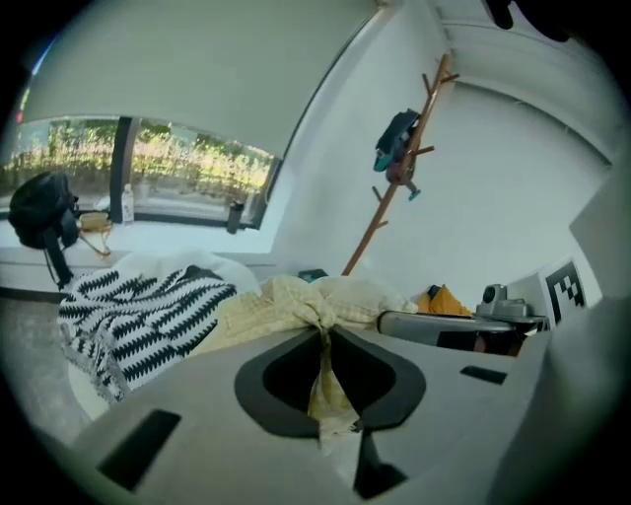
What's the 3D distance the point at (330, 177) to the point at (301, 265), in metres? Tell me briefly.
Estimated: 0.663m.
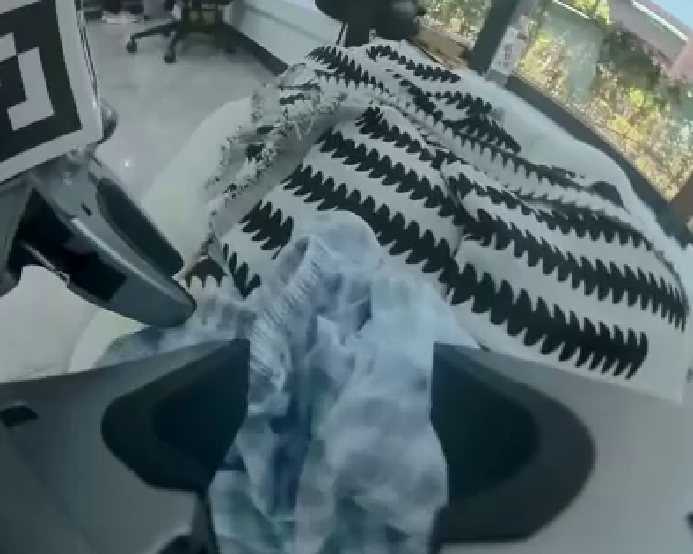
What's the 3D distance the point at (458, 76) to the point at (568, 208), in metres? Tell me briefly.
Estimated: 0.280m.
